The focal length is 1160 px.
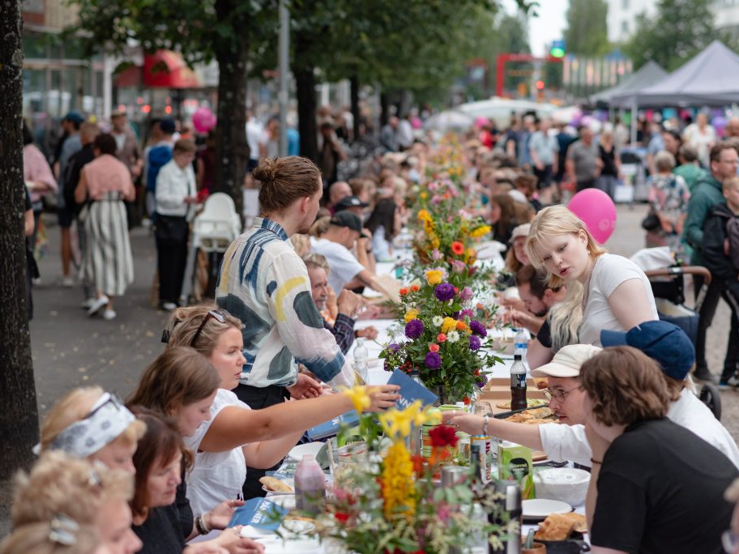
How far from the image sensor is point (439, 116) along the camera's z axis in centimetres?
5247

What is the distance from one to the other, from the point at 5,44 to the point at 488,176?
9372 mm

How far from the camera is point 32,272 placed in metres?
8.84

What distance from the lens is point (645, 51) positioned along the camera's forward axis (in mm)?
73247

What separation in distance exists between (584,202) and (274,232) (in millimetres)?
2548

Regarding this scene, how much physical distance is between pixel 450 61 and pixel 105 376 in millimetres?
32456

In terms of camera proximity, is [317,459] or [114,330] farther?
[114,330]

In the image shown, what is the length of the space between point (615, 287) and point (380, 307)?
3.28 meters

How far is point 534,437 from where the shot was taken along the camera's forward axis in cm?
408

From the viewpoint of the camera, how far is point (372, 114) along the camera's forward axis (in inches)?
2429

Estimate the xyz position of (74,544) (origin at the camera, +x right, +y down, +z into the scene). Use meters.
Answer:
(-0.63, 0.57, 2.47)

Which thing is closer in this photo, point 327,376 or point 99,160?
point 327,376

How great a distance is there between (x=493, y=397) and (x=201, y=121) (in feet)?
56.4

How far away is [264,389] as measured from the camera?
15.9ft

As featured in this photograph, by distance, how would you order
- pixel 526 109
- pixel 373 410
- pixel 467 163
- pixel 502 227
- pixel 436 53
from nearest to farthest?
pixel 373 410 → pixel 502 227 → pixel 467 163 → pixel 436 53 → pixel 526 109

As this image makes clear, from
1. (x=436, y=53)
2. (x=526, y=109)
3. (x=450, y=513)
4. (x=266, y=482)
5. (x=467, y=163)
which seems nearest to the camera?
(x=450, y=513)

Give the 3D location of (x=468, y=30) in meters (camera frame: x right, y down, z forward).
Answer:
(2.67, -6.65, 31.39)

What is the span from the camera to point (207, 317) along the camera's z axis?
14.3 feet

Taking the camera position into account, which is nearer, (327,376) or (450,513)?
(450,513)

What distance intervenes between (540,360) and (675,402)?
2.51 m

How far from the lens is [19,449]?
6675mm

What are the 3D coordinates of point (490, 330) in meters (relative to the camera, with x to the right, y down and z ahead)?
(0.75, 0.33, 7.18)

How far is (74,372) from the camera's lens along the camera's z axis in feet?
32.0
